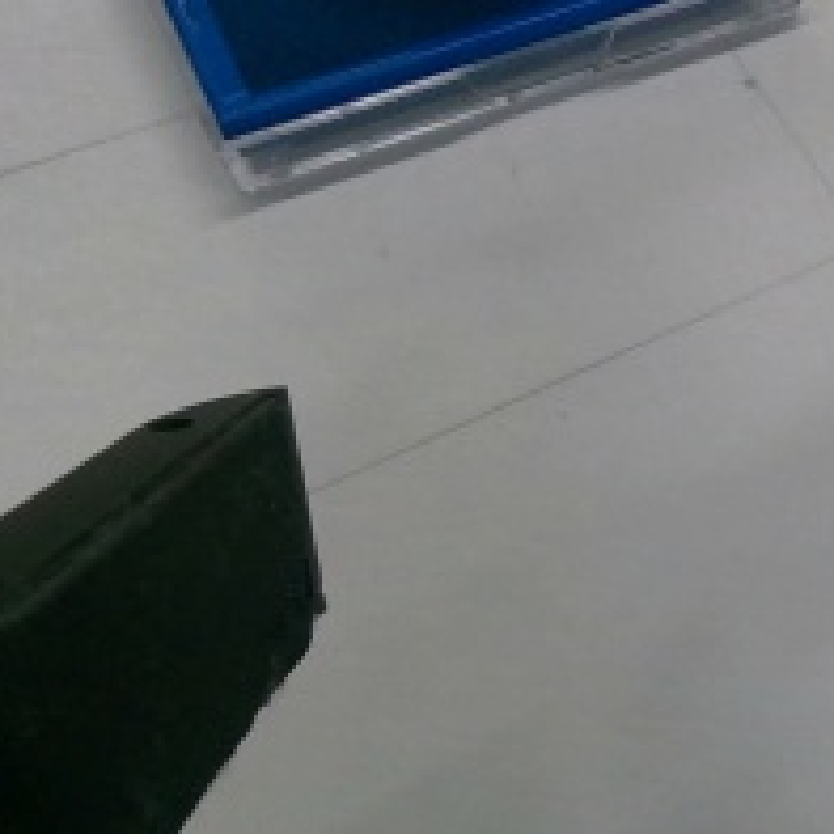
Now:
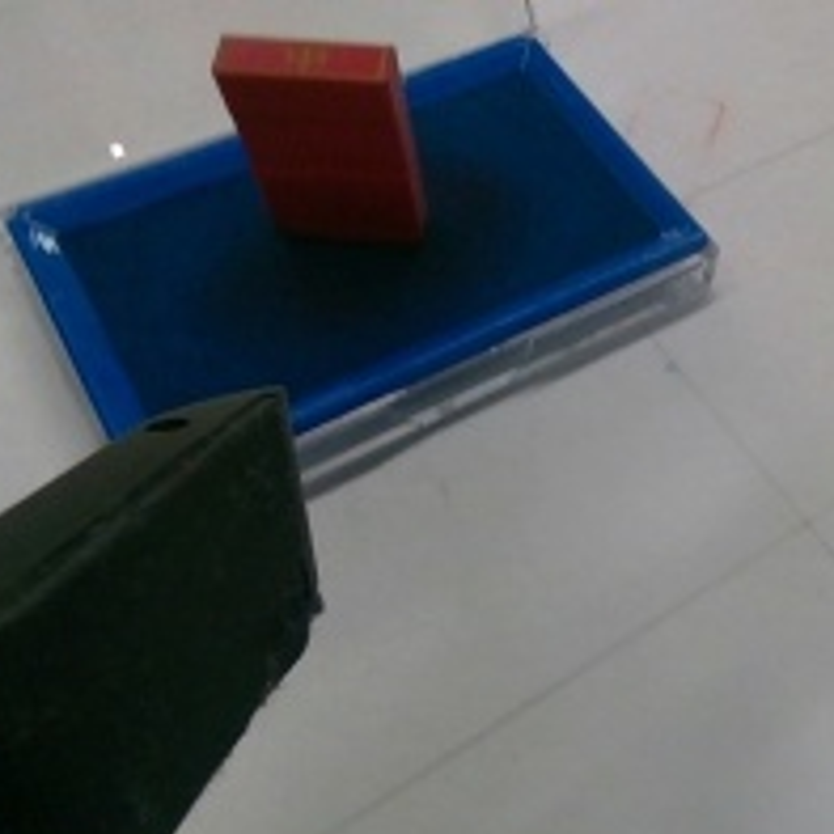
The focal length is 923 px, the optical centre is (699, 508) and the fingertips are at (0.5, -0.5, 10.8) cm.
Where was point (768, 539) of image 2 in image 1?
[829, 253]
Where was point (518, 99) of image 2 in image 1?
out of view
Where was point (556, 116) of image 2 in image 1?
out of view
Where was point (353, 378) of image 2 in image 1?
[430, 41]
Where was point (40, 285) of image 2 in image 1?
out of view
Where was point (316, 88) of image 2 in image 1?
out of view
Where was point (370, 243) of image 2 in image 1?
out of view
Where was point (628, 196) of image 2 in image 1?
out of view
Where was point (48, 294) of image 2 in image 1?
out of view
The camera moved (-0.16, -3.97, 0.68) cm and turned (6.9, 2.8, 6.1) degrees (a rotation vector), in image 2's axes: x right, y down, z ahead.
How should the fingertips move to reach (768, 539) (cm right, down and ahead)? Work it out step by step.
Match in image 1: (829, 253)
Lens distortion: small
Corrected for the turn = (829, 253) rotated by (-6.9, -2.8, -6.1) degrees = (759, 361)
Disparity in y = 361 - 539 = -178 px
Pixels from centre = 361 - 508 = -147 px
Depth = (focal length * move down - pixels from centre * move ahead) / disparity = (923 * (-3.97) - (-147) * 0.68) / (-178) = (-3664.31 - (-99.96)) / (-178) = -3564.35 / (-178) = 20.0 cm
Right of the camera = (x - centre x) * depth / focal length = (768 - 699) * 20.0 / 923 = 1.5 cm
Down from the camera = (y - centre y) * depth / focal length = (539 - 508) * 20.0 / 923 = 0.7 cm
From the fingertips = (right, down, depth) - fingertips = (1.5, 0.7, 20.0) - (0.5, -0.5, 10.8) = (1.0, 1.2, 9.2) cm
Between the fingers? no
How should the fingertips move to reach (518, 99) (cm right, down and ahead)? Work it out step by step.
Match in image 1: out of view, so can't triangulate
Estimated depth: about 23.4 cm
Right of the camera = (x - centre x) * depth / focal length = (518 - 699) * 23.4 / 923 = -4.6 cm
Down from the camera = (y - centre y) * depth / focal length = (99 - 508) * 23.4 / 923 = -10.4 cm
From the fingertips = (right, down, depth) - fingertips = (-4.6, -10.4, 23.4) - (0.5, -0.5, 10.8) = (-5.1, -9.9, 12.6) cm
Between the fingers? no
